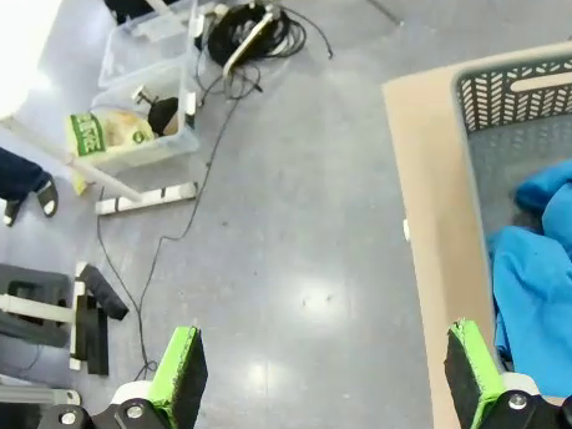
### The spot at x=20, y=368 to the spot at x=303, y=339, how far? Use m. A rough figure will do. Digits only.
1.5

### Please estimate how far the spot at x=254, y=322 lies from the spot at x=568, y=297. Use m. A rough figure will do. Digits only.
1.3

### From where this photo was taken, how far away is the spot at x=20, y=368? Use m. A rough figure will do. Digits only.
1.9

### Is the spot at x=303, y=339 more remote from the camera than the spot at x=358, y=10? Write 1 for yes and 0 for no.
0

